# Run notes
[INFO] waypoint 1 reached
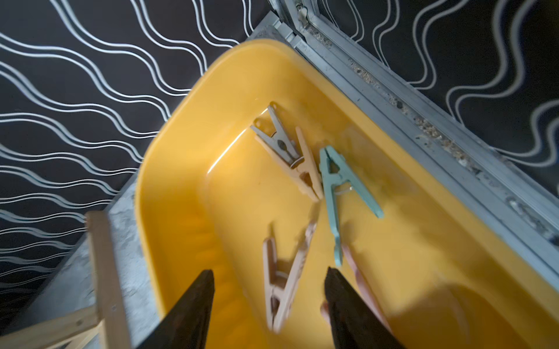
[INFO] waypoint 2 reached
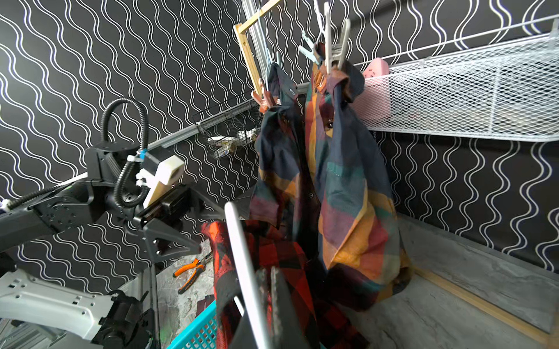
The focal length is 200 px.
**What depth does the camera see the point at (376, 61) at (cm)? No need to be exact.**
43 centimeters

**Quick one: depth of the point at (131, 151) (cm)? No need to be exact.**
32 centimeters

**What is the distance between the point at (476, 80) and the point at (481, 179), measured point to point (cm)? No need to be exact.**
27 centimeters

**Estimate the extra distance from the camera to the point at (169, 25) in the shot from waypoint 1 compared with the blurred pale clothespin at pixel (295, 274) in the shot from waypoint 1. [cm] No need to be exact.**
7 centimeters

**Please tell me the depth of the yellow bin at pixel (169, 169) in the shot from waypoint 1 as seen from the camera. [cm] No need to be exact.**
18 centimeters

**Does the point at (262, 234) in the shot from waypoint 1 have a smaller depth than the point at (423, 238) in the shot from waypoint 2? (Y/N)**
Y

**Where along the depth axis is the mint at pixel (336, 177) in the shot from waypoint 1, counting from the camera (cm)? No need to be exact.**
14 centimeters

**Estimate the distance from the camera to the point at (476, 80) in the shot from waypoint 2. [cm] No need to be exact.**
27 centimeters

